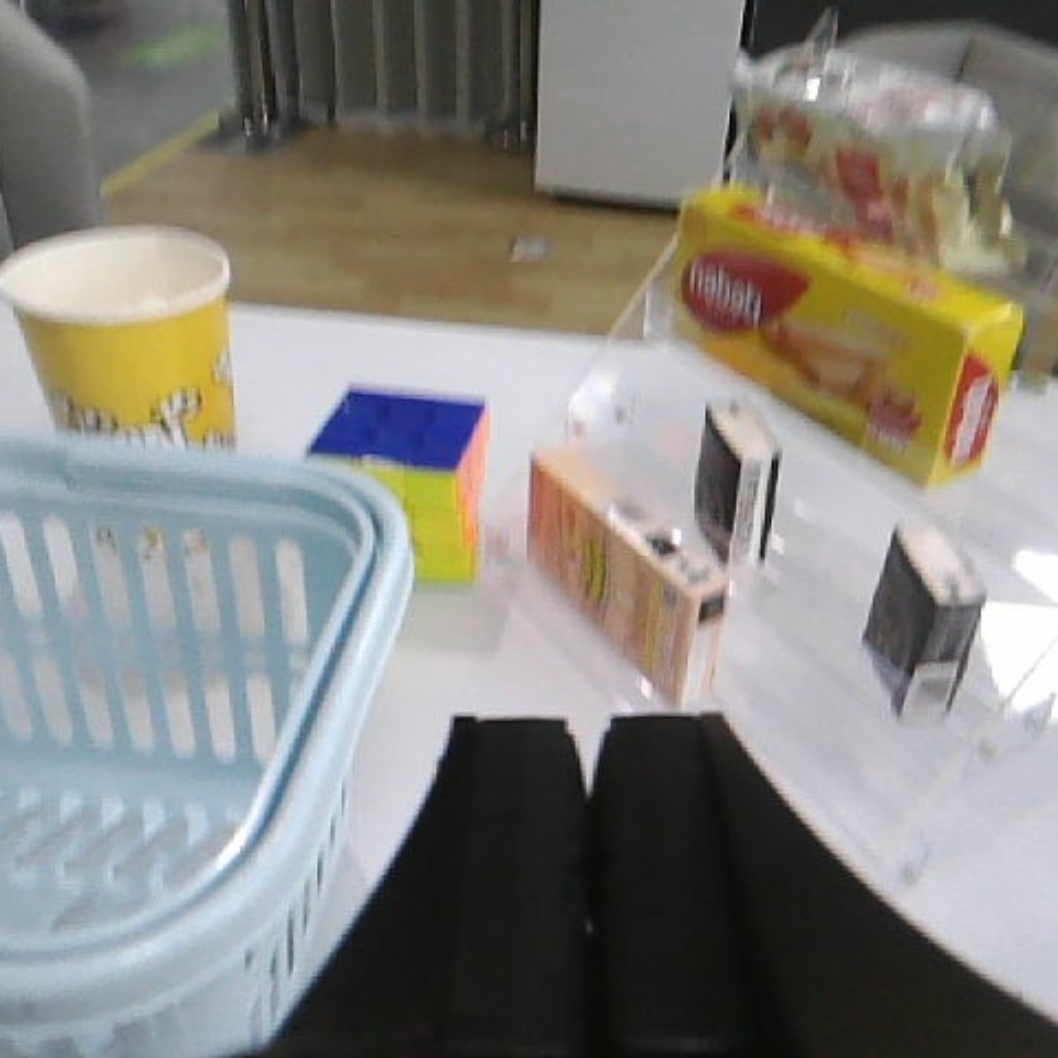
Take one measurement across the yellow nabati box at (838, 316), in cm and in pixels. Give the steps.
Actual size: about 8.5 cm
Opposite edges: (800, 408), (868, 245)
Apparent size = sqrt((868 - 800)^2 + (408 - 245)^2) = 177 px
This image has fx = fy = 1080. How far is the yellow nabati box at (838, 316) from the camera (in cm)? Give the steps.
Distance = focal length * actual size / apparent size = 1080 * 8.5 / 177 = 51.9 cm
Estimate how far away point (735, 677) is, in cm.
60.3
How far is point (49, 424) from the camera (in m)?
0.785
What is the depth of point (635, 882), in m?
0.090
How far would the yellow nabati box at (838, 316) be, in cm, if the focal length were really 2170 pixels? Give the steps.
Distance = focal length * actual size / apparent size = 2170 * 8.5 / 177 = 104.2 cm
